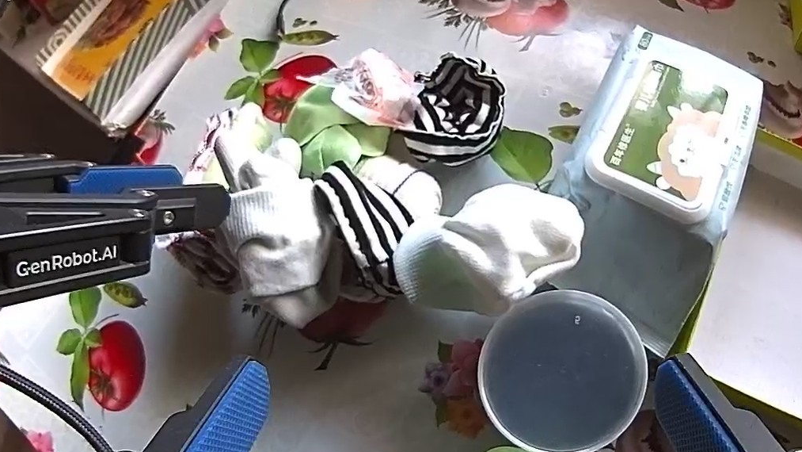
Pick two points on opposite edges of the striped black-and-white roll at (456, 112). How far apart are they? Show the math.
True span ≈ 5.1 cm
Opposite edges: (419, 96), (499, 131)
Apparent span = √((499 − 419)² + (131 − 96)²) = 87 px
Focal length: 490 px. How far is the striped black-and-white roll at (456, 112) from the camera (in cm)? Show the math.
Distance from the camera = focal length × true span / apparent span = 490 × 5.1 / 87 = 28.7 cm
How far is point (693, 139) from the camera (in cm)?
21.6
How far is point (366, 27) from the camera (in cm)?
37.0
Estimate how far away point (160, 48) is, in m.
0.415
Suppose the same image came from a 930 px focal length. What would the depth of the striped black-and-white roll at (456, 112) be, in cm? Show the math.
Distance from the camera = focal length × true span / apparent span = 930 × 5.1 / 87 = 54.5 cm
